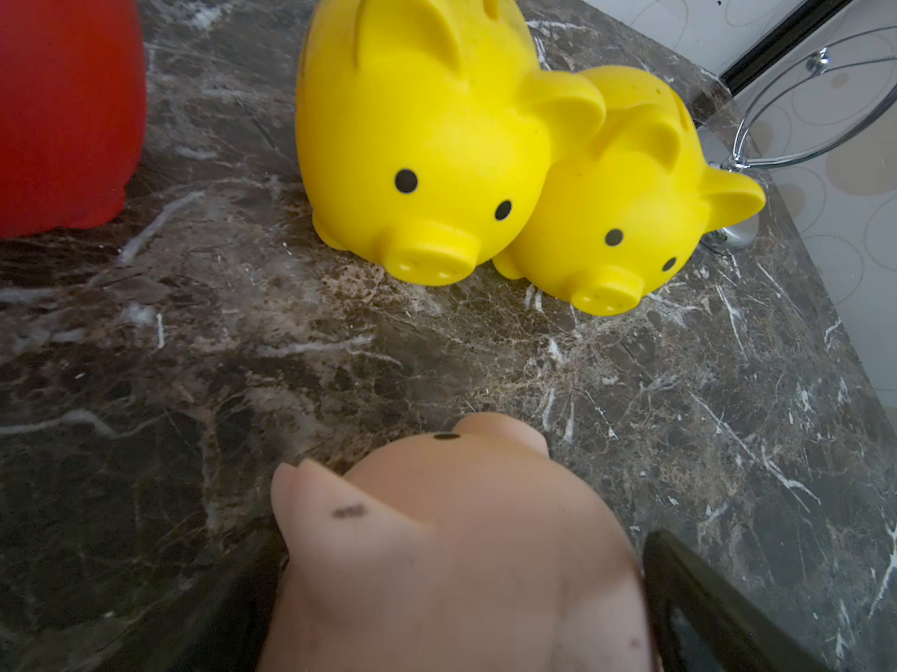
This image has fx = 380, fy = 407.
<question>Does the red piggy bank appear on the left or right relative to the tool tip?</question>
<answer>The red piggy bank? left.</answer>
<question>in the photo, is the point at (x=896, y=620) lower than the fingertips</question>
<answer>Yes.</answer>
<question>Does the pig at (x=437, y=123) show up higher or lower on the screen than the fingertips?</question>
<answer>The pig at (x=437, y=123) is higher in the 2D image.</answer>
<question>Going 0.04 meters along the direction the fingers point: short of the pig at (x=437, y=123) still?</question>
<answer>Yes</answer>
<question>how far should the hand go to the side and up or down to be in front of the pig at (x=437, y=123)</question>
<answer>Shift it 0.006 meters left and 0.090 meters up.</answer>
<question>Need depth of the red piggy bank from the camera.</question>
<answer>Its depth is about 0.079 meters.</answer>
